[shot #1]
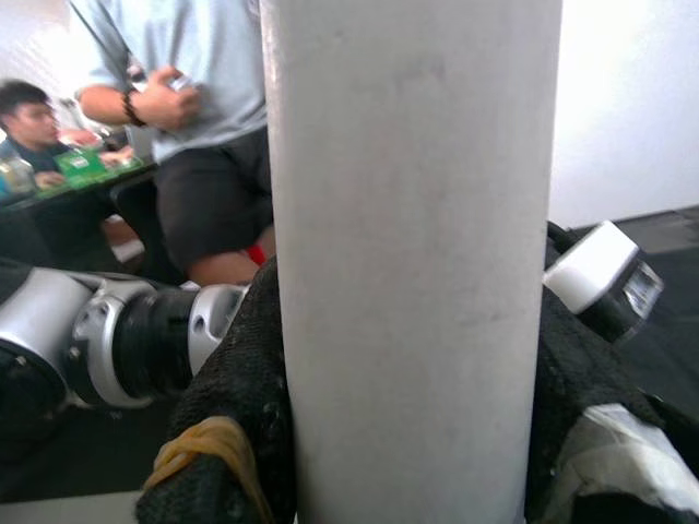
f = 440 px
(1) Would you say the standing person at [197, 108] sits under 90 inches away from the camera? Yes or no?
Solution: yes
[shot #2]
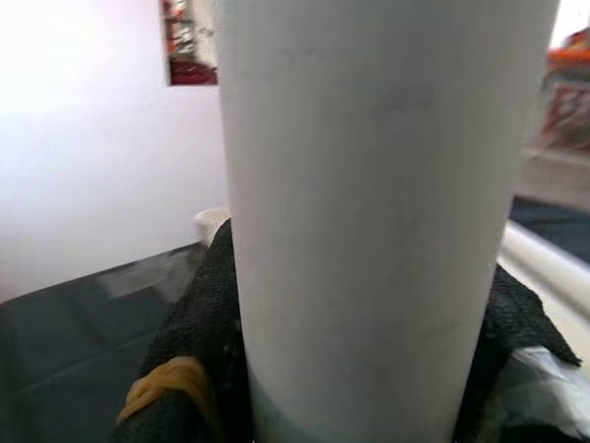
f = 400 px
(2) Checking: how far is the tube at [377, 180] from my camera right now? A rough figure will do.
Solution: 2 inches
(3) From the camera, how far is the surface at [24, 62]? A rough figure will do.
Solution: 32 inches
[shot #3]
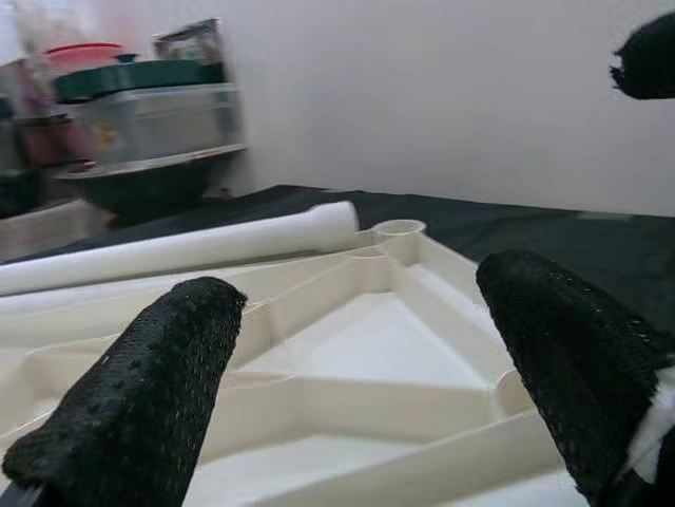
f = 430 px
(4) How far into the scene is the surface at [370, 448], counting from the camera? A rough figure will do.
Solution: 9 inches
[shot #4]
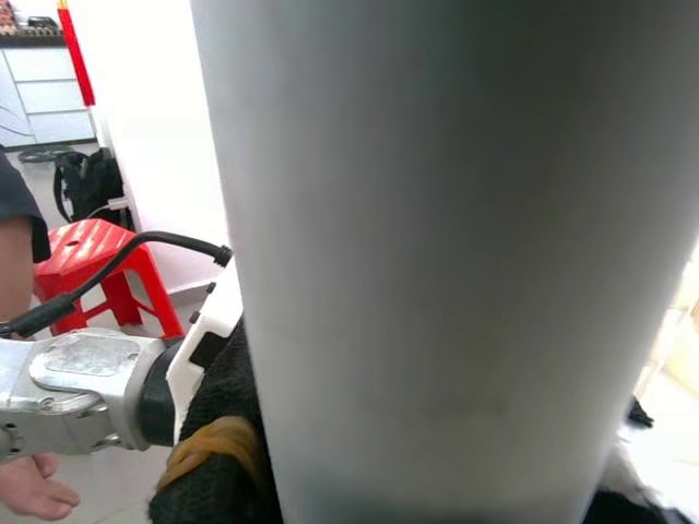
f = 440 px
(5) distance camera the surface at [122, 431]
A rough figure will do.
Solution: 8 inches
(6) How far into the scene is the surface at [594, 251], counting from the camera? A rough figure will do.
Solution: 2 inches
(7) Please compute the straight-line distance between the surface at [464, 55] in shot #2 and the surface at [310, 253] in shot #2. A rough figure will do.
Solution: 1 inch
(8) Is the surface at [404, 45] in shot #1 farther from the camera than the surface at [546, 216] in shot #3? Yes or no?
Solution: no
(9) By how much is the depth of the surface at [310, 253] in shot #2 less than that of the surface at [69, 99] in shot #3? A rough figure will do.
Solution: 32 inches
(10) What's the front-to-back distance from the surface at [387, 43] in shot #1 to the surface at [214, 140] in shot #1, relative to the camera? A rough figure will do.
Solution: 37 inches
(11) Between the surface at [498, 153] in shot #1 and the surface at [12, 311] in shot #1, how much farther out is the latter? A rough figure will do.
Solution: 7 inches
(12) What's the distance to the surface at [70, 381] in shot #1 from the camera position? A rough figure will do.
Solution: 9 inches
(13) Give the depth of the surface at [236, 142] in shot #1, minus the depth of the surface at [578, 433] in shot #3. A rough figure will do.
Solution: 36 inches
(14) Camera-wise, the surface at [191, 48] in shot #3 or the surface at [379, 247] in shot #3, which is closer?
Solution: the surface at [379, 247] in shot #3
